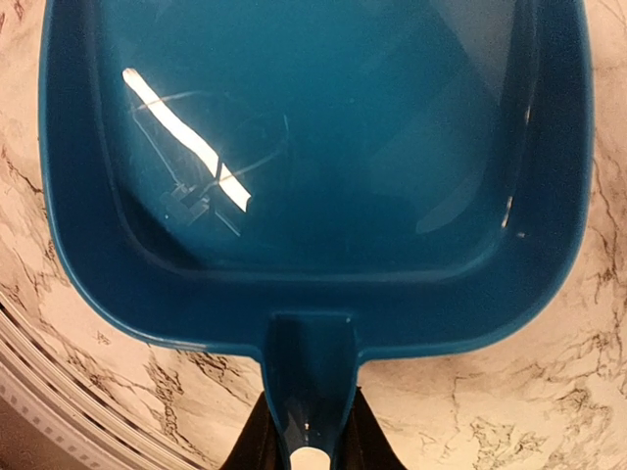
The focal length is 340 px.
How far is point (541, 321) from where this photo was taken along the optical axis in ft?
0.306

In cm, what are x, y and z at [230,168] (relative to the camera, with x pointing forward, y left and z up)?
(7.8, 1.8, 1.5)

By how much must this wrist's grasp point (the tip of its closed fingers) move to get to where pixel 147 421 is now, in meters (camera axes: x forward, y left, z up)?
(0.036, 0.075, -0.037)

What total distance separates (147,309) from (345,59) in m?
0.071

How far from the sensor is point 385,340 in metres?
0.063

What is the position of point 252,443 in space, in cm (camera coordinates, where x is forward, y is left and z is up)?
(6.6, 1.2, -4.8)

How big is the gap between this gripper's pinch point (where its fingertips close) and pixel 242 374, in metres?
0.028

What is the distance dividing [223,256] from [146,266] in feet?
0.069

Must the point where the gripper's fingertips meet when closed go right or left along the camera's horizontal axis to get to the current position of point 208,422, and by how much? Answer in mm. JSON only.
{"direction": "left", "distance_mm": 42}

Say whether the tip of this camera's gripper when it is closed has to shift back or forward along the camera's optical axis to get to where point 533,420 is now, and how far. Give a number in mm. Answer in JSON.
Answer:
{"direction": "forward", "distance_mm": 21}

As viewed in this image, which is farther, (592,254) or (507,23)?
(592,254)

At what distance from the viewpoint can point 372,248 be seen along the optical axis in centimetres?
8.0

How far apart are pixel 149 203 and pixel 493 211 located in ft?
0.287

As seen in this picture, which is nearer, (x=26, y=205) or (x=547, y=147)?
(x=547, y=147)

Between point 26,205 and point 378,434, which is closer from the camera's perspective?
point 378,434

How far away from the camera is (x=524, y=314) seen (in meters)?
0.057

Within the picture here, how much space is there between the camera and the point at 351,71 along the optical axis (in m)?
0.069

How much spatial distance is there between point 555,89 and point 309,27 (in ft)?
0.193

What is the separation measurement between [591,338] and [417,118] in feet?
0.370

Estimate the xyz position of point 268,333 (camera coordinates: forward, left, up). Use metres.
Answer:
(0.066, 0.007, -0.020)

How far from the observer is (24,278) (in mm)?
104

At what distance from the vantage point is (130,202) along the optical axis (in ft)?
0.262

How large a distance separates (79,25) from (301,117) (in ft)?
0.207

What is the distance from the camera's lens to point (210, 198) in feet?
0.262

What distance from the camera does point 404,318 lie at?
6.9 cm
